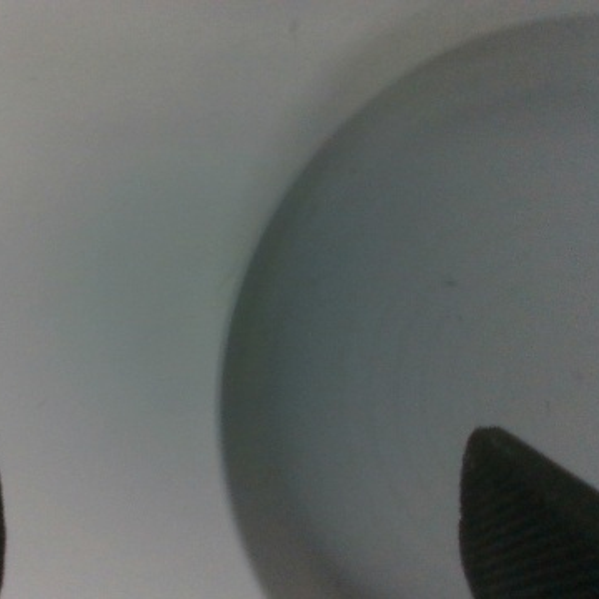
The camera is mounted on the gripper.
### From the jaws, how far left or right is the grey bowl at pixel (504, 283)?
Right 2.9 inches

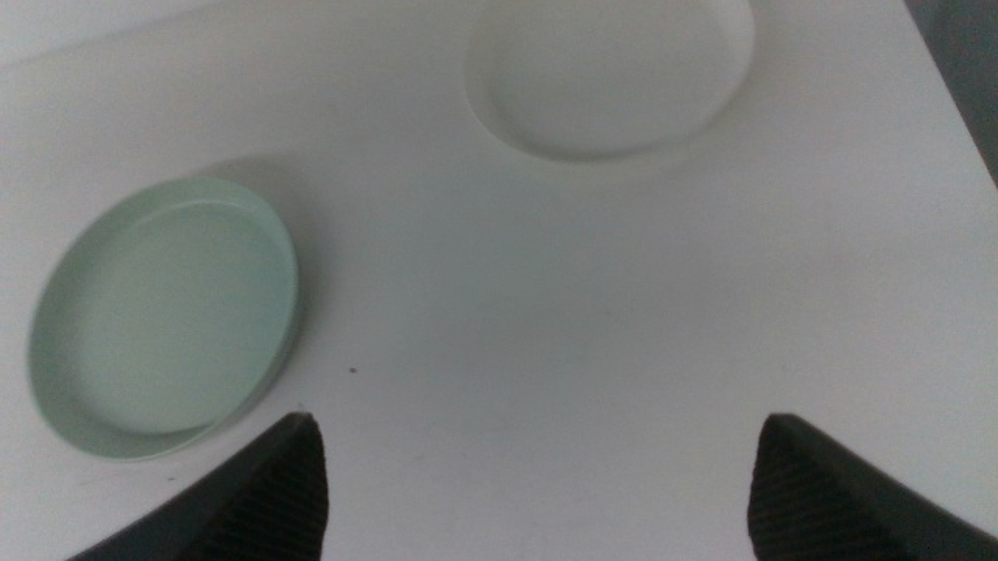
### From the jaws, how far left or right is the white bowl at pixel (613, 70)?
Right 2.6 inches

